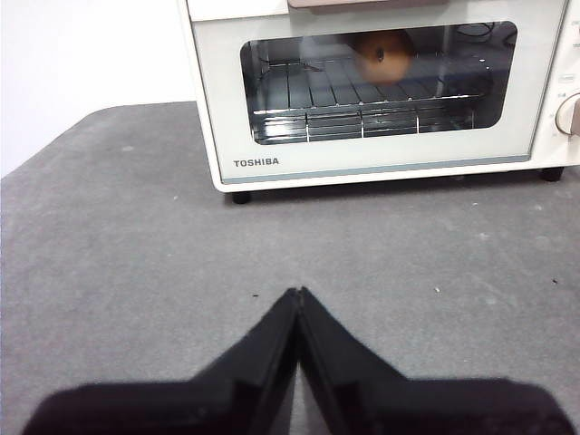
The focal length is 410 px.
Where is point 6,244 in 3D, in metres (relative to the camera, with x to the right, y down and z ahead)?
(-0.284, 0.026, 0.404)

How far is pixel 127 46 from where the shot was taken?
0.73 metres

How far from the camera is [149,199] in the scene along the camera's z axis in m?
0.46

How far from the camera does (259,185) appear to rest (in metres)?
0.39

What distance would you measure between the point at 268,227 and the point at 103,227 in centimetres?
16.8

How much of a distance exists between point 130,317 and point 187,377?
0.08 metres

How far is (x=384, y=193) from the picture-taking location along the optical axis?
0.42 meters

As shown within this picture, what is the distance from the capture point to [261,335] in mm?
97

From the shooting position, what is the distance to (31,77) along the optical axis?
2.430 feet

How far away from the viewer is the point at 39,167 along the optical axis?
1.845 ft

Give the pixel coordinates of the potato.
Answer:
(381, 52)

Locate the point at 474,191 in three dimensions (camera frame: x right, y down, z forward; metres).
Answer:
(0.177, -0.026, 0.412)

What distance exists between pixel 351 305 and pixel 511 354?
103mm

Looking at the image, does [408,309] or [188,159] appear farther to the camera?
[188,159]

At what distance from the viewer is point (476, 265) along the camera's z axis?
1.047 feet

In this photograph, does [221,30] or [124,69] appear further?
[124,69]

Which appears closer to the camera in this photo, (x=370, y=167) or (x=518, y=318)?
(x=518, y=318)

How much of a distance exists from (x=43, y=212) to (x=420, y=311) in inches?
15.93
